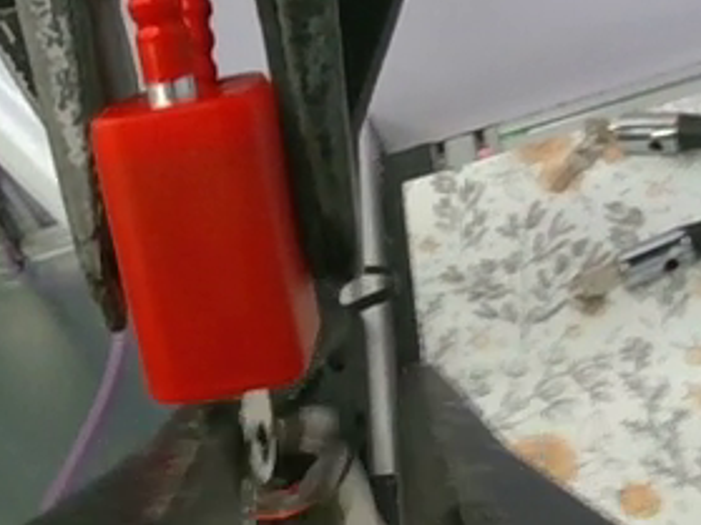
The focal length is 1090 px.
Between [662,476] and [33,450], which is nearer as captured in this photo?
[662,476]

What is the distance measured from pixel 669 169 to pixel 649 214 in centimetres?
4.1

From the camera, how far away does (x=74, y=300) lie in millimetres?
807

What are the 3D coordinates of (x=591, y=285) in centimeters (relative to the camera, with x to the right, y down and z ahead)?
(14.1, 1.3, 64.2)

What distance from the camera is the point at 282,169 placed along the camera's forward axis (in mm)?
118

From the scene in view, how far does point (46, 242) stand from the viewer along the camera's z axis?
0.87 m

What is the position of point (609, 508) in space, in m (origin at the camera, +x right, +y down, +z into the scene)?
(0.127, 0.121, 0.539)

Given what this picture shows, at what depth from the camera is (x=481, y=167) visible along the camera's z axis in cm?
75.1

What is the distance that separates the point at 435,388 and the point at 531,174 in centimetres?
61.0

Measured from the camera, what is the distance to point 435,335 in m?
0.66

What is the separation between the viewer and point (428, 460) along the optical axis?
0.361ft

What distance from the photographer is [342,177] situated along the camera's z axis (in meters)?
0.12

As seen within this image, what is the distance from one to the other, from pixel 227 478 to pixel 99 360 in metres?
0.66

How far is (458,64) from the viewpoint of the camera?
0.82 m

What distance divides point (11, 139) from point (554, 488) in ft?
1.38

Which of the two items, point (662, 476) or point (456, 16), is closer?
point (662, 476)
